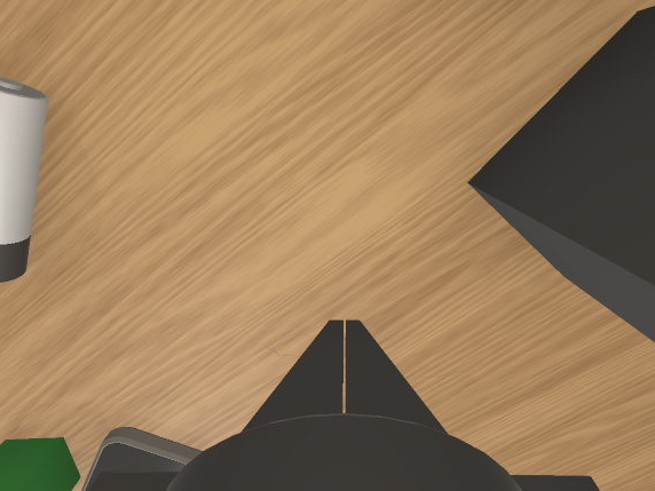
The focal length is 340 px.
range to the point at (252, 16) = 103 mm
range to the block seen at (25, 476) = 152 mm
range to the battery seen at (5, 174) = 107 mm
